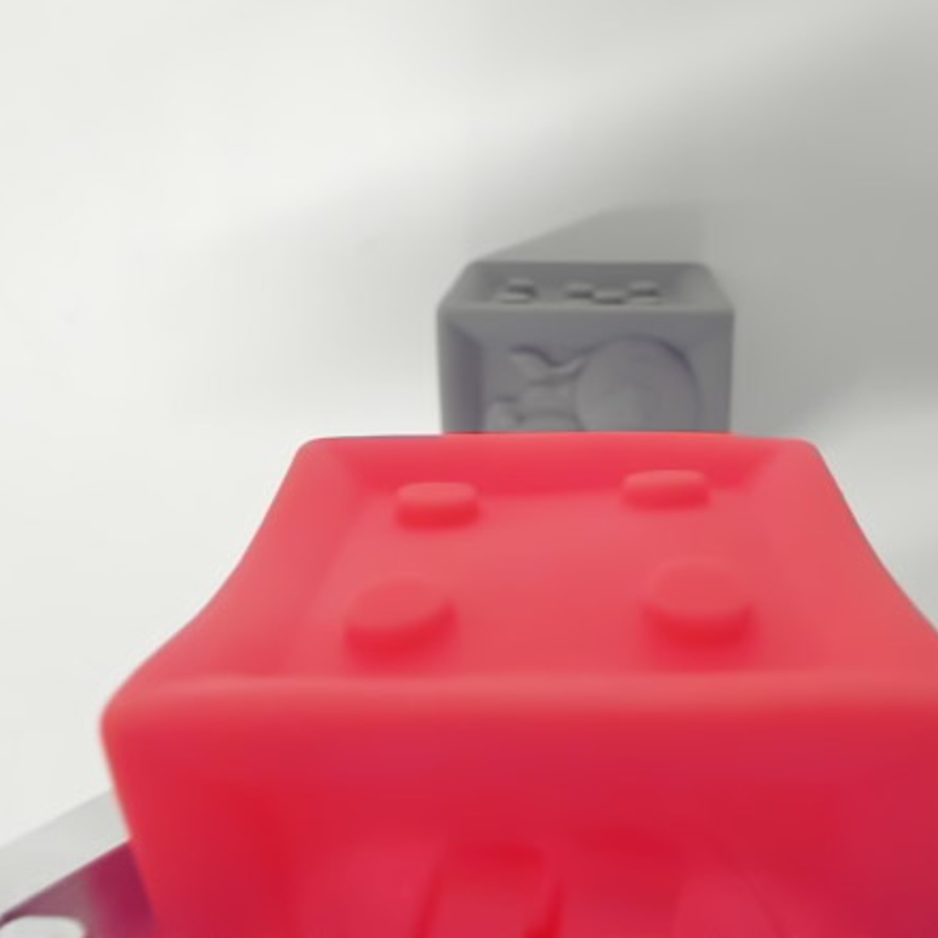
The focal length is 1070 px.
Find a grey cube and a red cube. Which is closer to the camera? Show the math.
Grey cube: at (551, 343), depth ≈ 19.6 cm
Red cube: at (509, 683), depth ≈ 7.3 cm
Comparison: 7.3 < 19.6
Answer: red cube
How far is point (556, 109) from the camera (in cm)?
23.3
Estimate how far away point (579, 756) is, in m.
0.072
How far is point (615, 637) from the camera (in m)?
0.078
